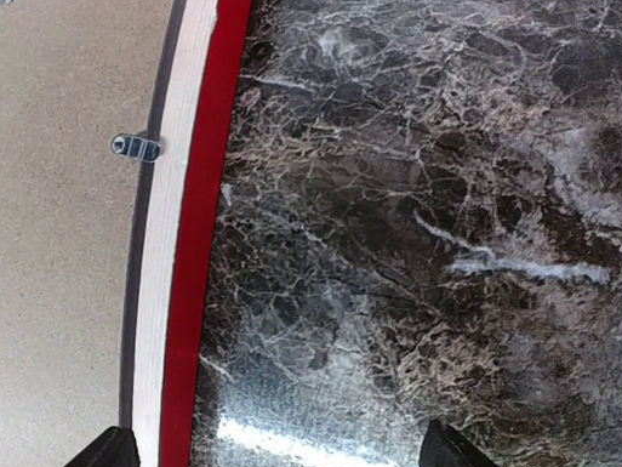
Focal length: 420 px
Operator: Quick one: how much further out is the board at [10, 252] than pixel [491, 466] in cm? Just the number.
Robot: 9.3
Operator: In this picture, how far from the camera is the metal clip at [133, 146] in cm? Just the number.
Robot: 14.1
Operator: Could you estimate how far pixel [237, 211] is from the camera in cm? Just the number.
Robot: 14.8
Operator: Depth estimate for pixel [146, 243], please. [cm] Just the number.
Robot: 14.0
